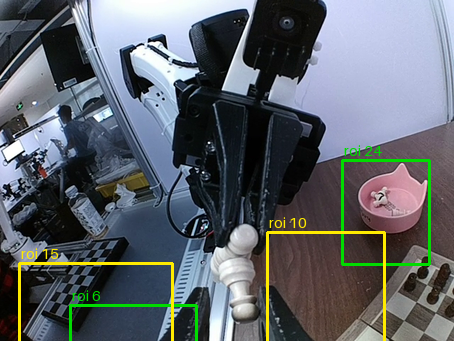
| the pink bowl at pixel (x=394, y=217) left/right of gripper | Right. |
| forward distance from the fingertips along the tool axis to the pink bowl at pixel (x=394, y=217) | 20 cm. |
